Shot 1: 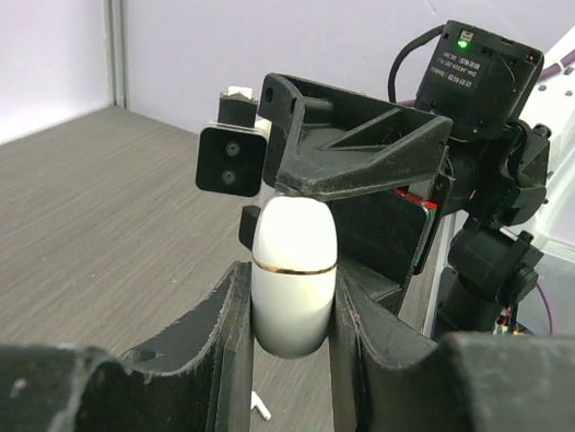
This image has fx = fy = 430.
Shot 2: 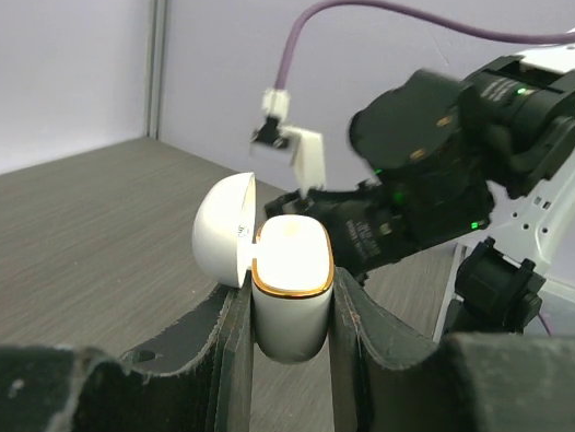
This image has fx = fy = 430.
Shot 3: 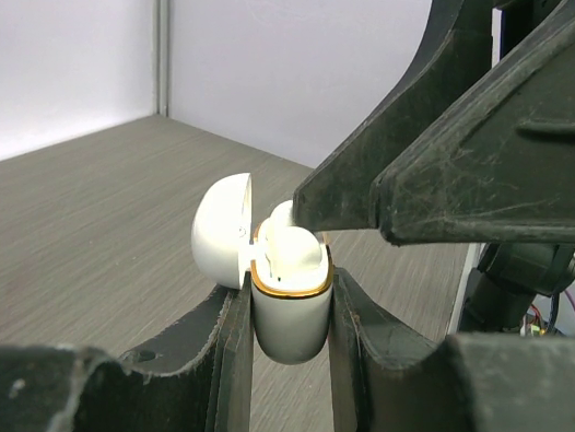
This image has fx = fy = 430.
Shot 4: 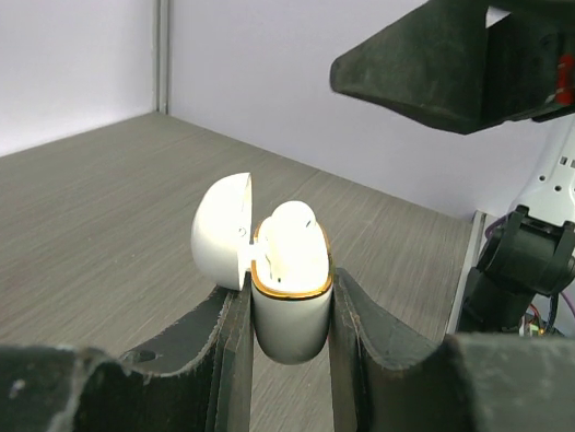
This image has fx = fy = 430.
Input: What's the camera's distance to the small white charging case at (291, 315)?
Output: 0.110 meters.
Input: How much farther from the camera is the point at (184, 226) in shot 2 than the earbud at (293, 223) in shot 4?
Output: 0.548 meters.
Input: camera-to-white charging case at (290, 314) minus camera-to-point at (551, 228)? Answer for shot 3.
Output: 0.026 meters.
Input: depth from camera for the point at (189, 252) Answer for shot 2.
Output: 0.615 meters.
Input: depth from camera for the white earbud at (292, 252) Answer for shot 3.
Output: 0.116 meters.
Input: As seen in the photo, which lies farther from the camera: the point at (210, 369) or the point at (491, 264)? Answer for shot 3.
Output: The point at (491, 264).
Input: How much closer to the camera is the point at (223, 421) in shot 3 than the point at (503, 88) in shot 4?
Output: 0.114 meters.
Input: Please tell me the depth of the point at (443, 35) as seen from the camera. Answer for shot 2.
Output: 0.683 meters.
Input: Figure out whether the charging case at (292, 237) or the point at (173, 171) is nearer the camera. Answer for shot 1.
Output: The charging case at (292, 237).
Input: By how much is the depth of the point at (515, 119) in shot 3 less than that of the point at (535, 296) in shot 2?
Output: 0.361 meters.
